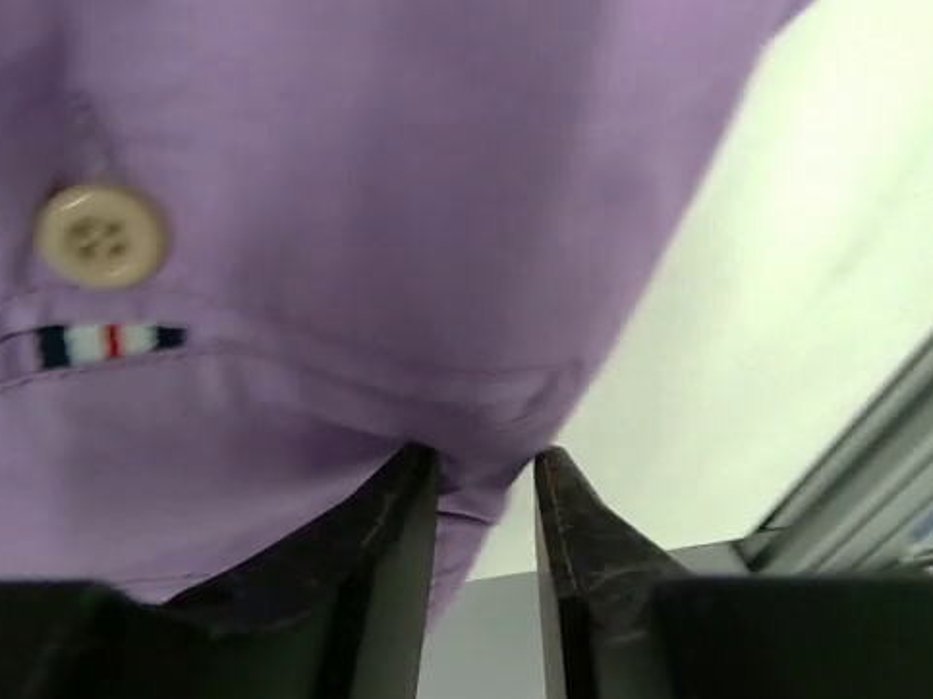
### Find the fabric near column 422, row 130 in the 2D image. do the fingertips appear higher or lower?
The fingertips are lower in the 2D image.

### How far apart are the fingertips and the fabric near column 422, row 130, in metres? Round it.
Measured from the fingertips, the fabric near column 422, row 130 is 0.07m away.

